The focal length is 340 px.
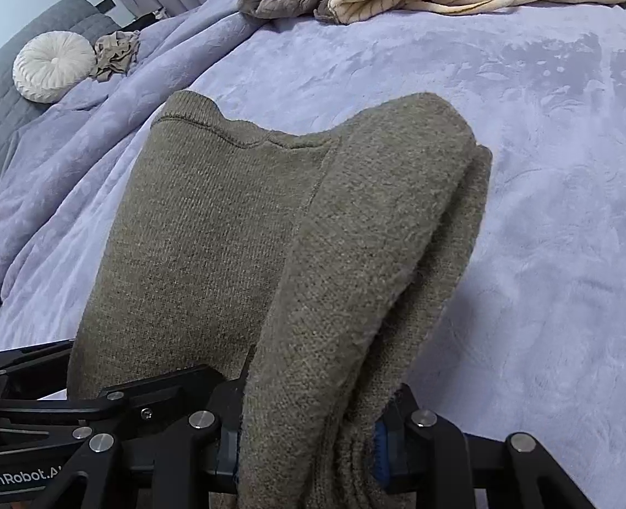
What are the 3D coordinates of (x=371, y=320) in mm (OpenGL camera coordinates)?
(13, -15, -75)

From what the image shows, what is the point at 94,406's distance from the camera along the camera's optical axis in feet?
0.29

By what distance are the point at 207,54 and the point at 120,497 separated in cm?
70.9

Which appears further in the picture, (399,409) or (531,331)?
(531,331)

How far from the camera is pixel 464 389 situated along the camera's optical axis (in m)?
0.17

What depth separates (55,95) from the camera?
2.953 feet

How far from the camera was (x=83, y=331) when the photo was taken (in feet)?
0.43

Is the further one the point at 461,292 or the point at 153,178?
the point at 461,292

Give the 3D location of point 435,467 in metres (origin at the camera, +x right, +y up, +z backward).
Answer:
(0.027, -0.045, -0.059)

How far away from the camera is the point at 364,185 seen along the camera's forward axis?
0.09 m

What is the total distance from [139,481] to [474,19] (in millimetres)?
540

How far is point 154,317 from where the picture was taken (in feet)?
0.45

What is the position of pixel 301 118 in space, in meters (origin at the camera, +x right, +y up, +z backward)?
(-0.013, 0.151, -0.357)

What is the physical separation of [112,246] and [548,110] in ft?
1.18

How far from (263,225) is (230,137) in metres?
0.07

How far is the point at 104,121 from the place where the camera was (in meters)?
0.52

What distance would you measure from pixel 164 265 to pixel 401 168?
112 mm

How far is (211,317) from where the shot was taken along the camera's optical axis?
0.14 meters

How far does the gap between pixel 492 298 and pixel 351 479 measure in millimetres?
160

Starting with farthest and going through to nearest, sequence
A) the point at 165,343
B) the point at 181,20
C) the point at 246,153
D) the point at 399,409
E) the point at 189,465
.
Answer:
the point at 181,20, the point at 246,153, the point at 165,343, the point at 399,409, the point at 189,465

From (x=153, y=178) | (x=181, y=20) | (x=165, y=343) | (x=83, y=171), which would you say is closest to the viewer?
(x=165, y=343)

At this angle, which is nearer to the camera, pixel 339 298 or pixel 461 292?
pixel 339 298

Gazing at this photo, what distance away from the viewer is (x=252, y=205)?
0.552ft
